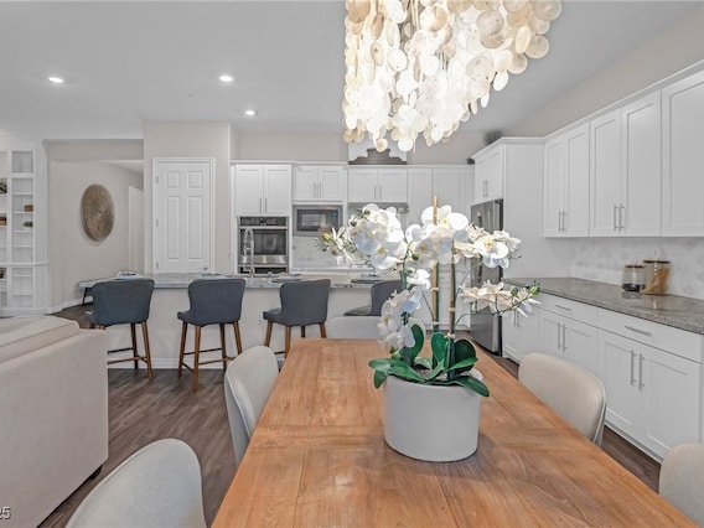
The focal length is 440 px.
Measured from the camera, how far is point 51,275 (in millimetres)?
7284

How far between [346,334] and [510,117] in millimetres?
4473

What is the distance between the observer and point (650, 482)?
240cm

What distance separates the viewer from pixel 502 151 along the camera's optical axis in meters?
4.79

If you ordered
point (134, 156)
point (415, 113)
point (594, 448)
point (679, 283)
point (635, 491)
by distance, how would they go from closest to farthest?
point (635, 491) < point (594, 448) < point (415, 113) < point (679, 283) < point (134, 156)

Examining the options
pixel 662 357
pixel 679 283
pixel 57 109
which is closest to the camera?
pixel 662 357

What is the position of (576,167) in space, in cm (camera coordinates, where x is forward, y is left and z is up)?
(412, -205, 88)

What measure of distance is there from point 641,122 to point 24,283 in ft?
28.2

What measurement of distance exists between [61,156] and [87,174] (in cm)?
102

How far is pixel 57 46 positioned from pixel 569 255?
523 centimetres

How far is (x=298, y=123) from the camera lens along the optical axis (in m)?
6.07

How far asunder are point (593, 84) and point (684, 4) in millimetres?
1311

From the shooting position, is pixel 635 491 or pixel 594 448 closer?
pixel 635 491

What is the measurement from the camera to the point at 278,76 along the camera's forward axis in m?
4.38

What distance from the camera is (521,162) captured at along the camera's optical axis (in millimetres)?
4756

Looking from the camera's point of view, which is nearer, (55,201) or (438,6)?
(438,6)

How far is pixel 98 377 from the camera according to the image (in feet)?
7.43

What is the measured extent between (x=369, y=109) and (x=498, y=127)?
5.29 m

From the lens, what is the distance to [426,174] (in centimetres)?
640

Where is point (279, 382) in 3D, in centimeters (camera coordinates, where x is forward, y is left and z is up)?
(158, 26, -43)

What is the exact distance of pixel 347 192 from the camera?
21.0 ft

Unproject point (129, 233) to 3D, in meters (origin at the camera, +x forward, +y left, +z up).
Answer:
(9.97, 5.10, 0.70)
